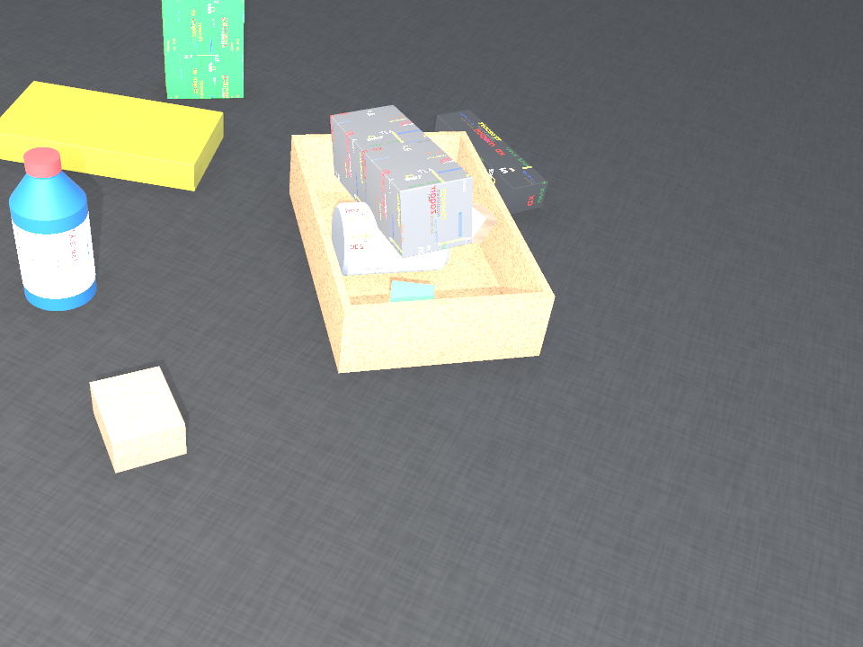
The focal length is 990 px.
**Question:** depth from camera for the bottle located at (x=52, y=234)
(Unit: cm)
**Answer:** 88

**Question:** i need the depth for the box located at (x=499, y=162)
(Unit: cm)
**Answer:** 117

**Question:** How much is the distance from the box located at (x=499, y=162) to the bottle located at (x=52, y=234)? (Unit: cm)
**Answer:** 52

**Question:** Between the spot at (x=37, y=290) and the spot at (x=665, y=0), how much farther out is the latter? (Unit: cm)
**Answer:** 81

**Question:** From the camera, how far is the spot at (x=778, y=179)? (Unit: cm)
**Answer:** 130

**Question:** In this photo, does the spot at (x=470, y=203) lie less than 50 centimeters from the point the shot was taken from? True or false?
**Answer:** false

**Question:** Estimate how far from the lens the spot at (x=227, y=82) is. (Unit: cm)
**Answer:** 126

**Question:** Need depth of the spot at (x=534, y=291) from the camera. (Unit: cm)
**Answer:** 95

